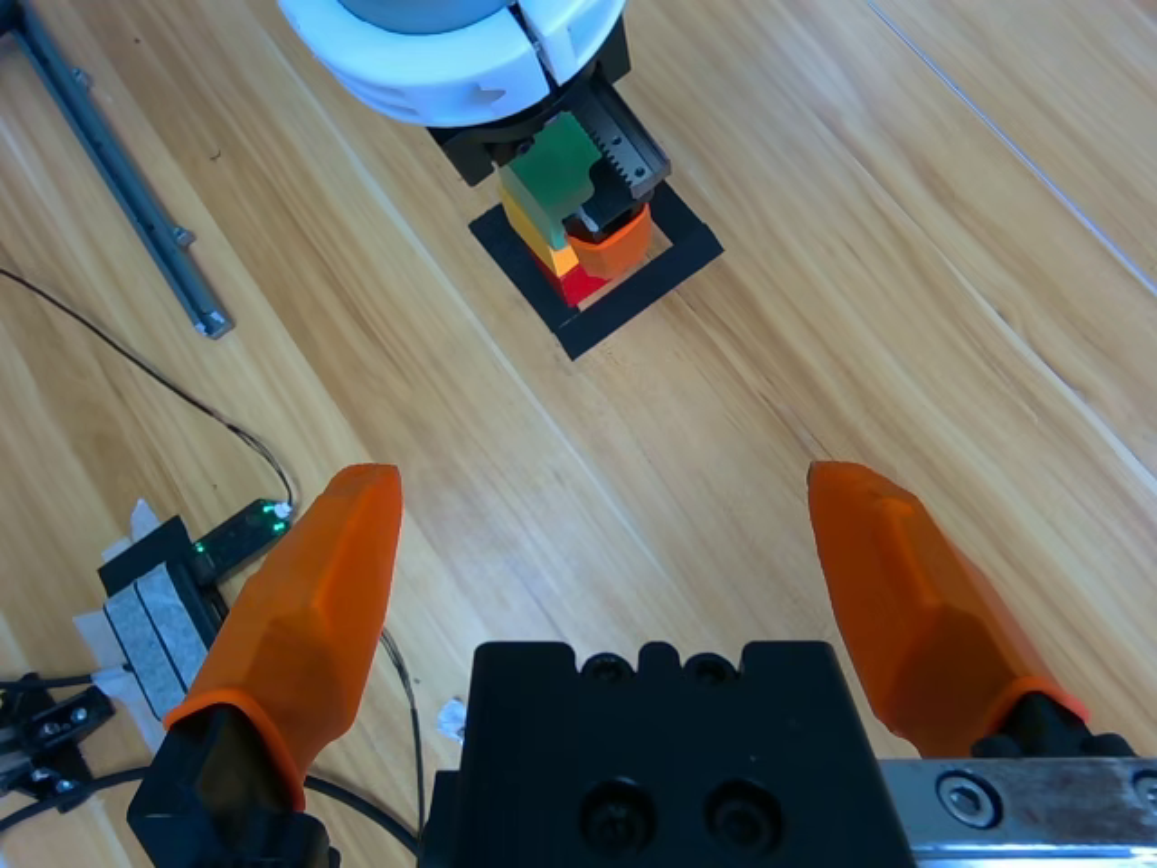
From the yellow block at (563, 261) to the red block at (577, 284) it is 35 millimetres.
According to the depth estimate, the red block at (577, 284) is 368 millimetres from the camera.
